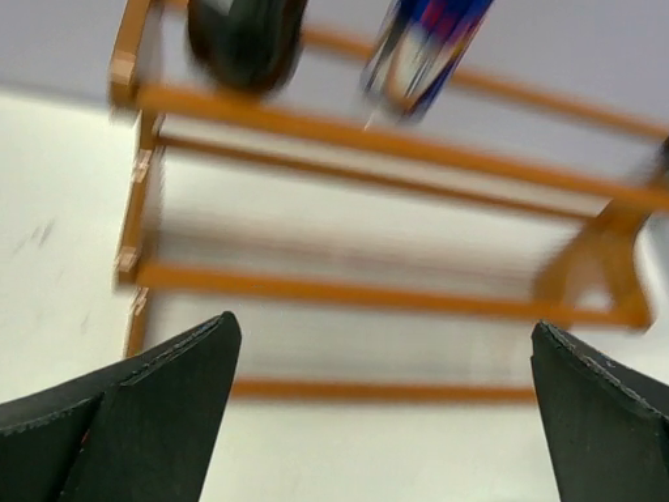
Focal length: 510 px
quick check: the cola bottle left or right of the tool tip left
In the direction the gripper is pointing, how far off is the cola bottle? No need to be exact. 7 inches
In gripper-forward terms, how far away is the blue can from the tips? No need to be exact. 8 inches
